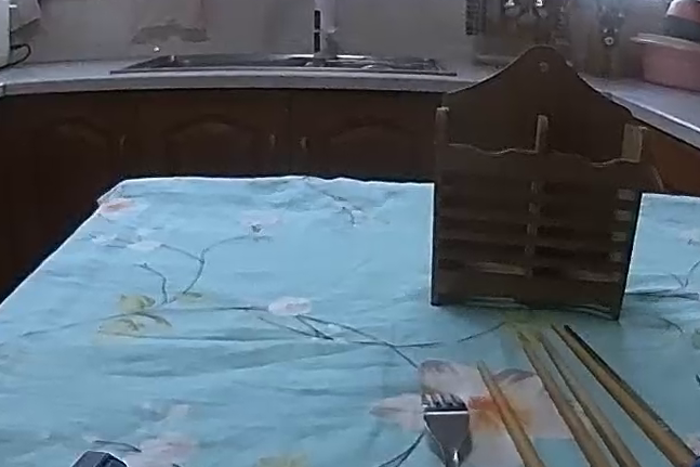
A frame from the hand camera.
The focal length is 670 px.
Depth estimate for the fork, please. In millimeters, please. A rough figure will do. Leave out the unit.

340

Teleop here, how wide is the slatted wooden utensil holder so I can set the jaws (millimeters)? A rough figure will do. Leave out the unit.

146

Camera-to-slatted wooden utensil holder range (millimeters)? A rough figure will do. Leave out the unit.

439

